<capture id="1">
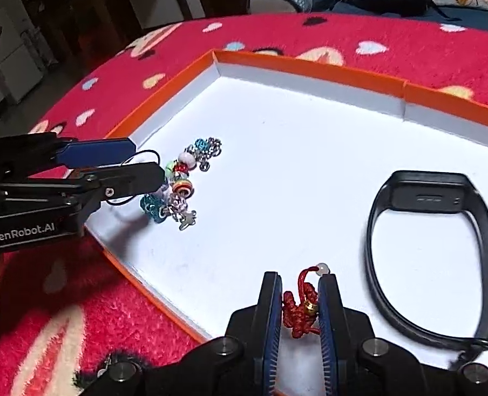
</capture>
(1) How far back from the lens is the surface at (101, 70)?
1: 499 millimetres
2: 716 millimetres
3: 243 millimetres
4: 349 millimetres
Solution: 1: 499 millimetres
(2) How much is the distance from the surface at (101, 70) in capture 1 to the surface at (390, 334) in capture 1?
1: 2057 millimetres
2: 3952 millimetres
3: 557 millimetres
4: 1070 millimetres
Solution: 3: 557 millimetres
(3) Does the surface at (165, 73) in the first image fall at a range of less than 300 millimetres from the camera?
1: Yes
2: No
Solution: 2: No
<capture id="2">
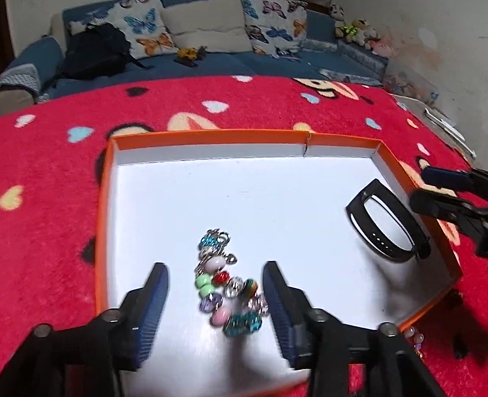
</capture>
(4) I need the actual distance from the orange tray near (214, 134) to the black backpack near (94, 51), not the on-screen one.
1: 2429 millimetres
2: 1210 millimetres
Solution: 2: 1210 millimetres
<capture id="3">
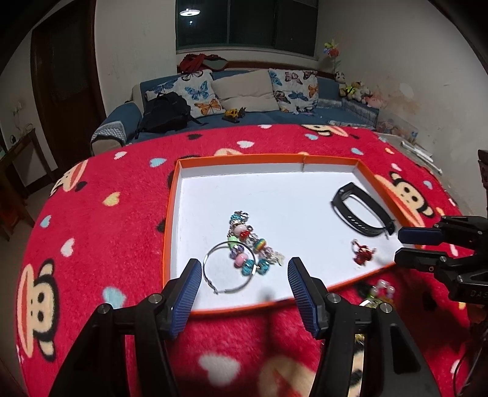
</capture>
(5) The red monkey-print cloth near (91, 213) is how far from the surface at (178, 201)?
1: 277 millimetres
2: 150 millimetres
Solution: 2: 150 millimetres
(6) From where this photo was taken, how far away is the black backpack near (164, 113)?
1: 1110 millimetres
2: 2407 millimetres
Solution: 1: 1110 millimetres
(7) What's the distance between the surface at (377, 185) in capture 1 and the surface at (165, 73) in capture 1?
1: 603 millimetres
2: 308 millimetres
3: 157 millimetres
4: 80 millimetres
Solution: 2: 308 millimetres
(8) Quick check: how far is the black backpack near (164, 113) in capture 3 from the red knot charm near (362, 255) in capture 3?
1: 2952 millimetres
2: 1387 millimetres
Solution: 2: 1387 millimetres
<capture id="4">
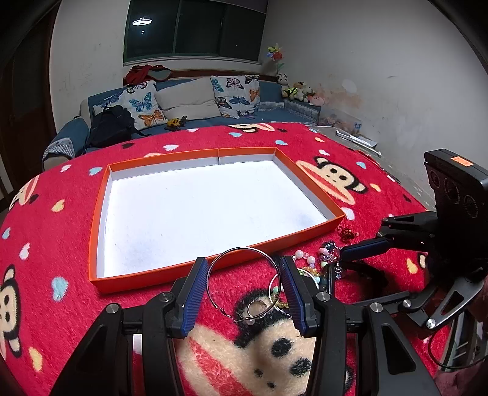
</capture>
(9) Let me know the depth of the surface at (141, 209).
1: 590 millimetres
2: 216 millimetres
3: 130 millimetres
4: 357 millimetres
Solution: 2: 216 millimetres
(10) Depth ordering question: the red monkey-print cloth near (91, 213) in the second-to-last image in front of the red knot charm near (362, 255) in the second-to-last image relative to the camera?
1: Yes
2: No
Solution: 2: No
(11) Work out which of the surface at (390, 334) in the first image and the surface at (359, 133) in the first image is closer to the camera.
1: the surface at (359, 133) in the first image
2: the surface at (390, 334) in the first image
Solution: 2: the surface at (390, 334) in the first image
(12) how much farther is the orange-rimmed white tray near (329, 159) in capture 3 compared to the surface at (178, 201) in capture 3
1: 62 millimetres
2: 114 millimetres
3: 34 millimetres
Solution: 1: 62 millimetres
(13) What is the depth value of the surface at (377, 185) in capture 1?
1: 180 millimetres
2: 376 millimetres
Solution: 1: 180 millimetres
